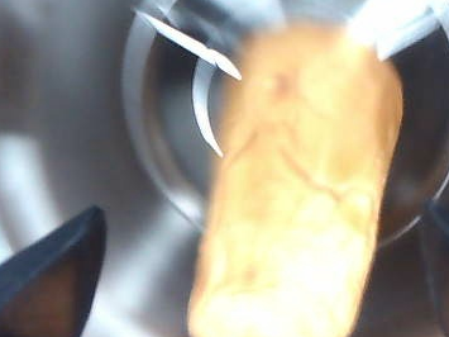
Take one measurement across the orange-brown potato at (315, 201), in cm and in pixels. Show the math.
Actual size: about 4.6 cm
Edges: (213, 181), (379, 214)
Size in pixels = sqrt((379 - 213)^2 + (214 - 181)^2) = 169 px
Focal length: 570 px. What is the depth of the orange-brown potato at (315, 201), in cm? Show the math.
Distance = focal length * actual size / size in pixels = 570 * 4.6 / 169 = 15.5 cm
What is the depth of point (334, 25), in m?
0.154
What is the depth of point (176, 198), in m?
0.199
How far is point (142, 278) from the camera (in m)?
0.174
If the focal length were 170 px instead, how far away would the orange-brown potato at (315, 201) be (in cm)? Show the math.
Distance = focal length * actual size / size in pixels = 170 * 4.6 / 169 = 4.6 cm
